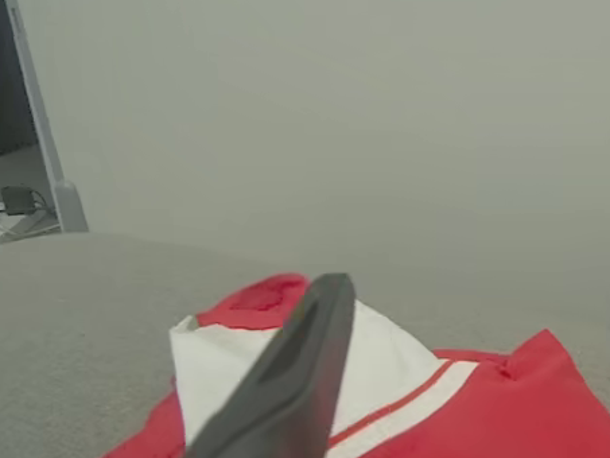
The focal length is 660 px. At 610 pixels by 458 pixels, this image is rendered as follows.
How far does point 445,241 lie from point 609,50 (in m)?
0.297

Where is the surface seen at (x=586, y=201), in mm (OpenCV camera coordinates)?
(290, -30, 651)

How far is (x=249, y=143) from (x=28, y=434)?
61.4 centimetres

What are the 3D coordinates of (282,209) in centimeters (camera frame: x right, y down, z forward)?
(-2.9, -2.7, 92.9)

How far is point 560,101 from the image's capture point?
63.2 centimetres

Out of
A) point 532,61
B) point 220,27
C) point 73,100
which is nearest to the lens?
point 532,61

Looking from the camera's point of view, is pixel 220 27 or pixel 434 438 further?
pixel 220 27

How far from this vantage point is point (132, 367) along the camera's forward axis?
38.9 centimetres

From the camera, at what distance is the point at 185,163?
101.1 centimetres

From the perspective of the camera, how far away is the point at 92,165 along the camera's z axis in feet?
3.736

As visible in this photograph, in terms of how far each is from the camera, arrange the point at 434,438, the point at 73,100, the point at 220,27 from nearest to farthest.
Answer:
1. the point at 434,438
2. the point at 220,27
3. the point at 73,100

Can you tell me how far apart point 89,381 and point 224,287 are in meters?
0.124

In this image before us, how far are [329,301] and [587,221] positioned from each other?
630mm

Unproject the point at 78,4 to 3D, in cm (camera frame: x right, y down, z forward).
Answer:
(-30.5, -31.2, 102.0)

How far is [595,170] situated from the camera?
2.074 feet

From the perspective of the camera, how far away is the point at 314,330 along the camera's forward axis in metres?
0.093

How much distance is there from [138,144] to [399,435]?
0.851 m

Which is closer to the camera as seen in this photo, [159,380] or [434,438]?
[434,438]

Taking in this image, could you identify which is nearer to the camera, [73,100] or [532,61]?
[532,61]

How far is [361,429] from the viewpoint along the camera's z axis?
0.931 ft

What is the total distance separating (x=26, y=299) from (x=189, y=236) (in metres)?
0.562

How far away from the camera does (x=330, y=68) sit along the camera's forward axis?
79.4 centimetres

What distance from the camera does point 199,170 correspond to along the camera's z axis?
0.997m
